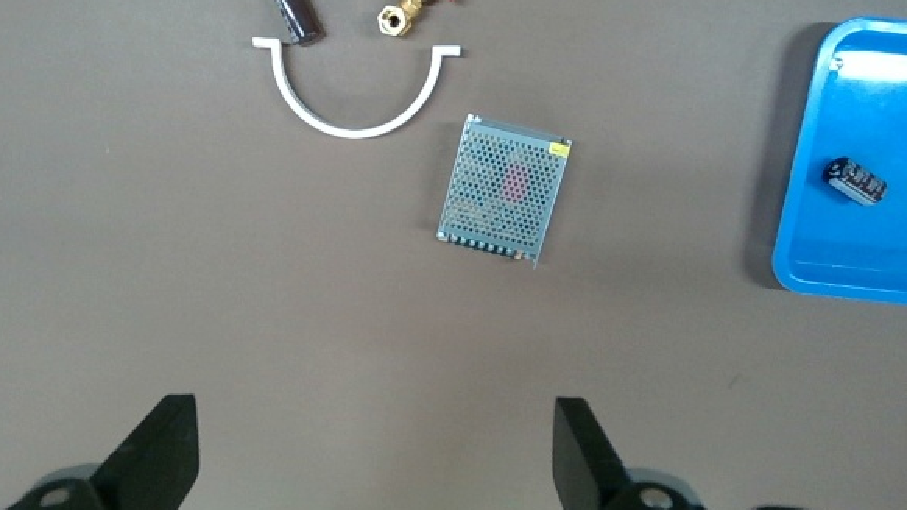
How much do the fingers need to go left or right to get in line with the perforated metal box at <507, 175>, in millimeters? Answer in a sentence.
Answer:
The lateral offset of the perforated metal box at <507, 175> from the gripper fingertips is 99 millimeters right.
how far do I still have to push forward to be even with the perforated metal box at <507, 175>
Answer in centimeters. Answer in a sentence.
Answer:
Along where the gripper points, the separation between its tips and the perforated metal box at <507, 175> is 42 centimeters.
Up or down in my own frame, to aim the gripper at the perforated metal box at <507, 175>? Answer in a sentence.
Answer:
In the tool frame, the vertical direction toward the perforated metal box at <507, 175> is up.
